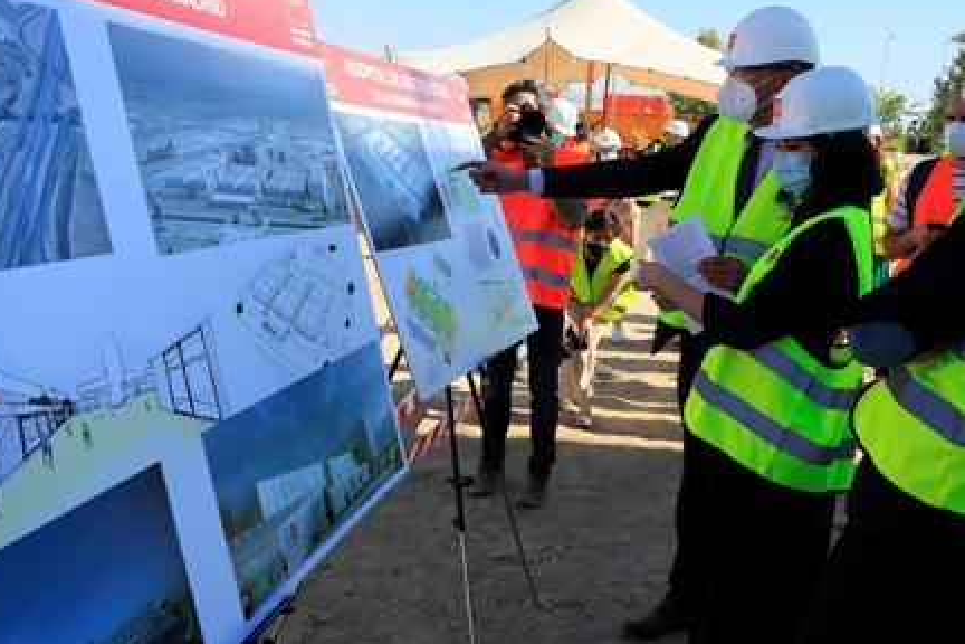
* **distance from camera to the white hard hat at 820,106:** 2.65 m
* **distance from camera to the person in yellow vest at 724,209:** 3.13 m
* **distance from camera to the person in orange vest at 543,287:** 4.45 m
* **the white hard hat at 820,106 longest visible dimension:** 0.28 m
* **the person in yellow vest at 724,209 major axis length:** 1.76 m
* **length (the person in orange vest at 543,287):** 1.67 m
